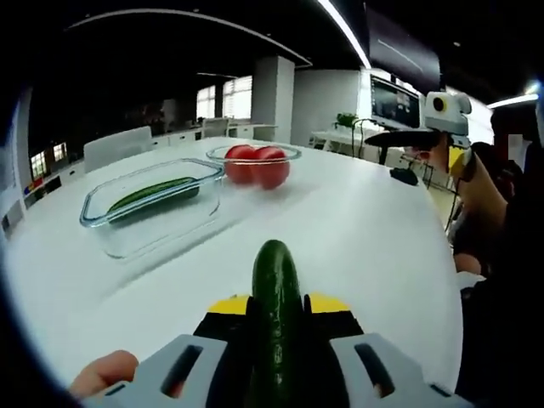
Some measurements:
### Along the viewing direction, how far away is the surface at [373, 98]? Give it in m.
Looks like 0.623 meters.

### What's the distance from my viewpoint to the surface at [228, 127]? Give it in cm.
Close to 251.8 centimeters.

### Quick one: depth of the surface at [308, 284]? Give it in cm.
It's roughly 14.0 centimeters from the lens.

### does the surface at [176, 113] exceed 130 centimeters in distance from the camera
Yes

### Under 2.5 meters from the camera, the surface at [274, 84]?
No

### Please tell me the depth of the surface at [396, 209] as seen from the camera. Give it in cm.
That's 27.0 centimeters.

